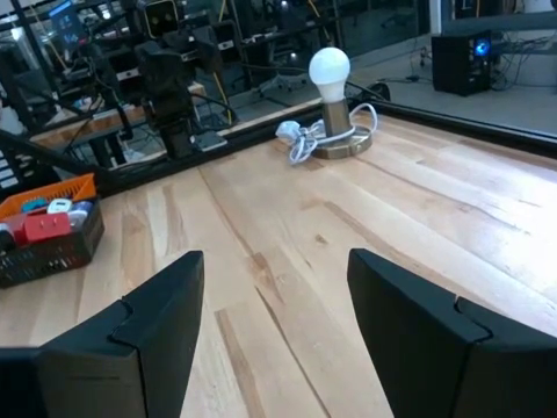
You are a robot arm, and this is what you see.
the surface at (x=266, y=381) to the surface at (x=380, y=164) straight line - 35.4 centimetres
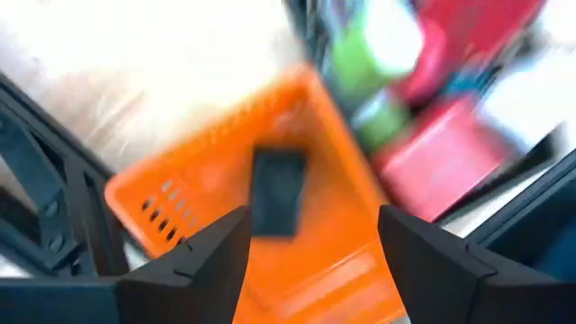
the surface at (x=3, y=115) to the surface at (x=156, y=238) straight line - 10.5 centimetres
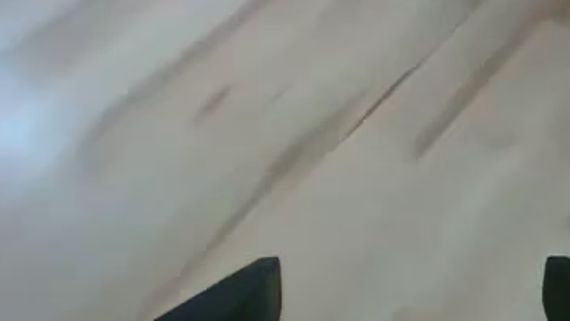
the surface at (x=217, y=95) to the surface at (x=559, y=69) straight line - 22.7 centimetres
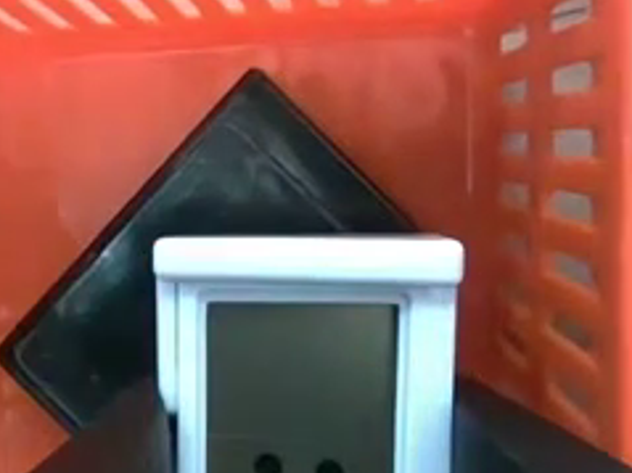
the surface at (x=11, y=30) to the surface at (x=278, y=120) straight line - 4.7 centimetres
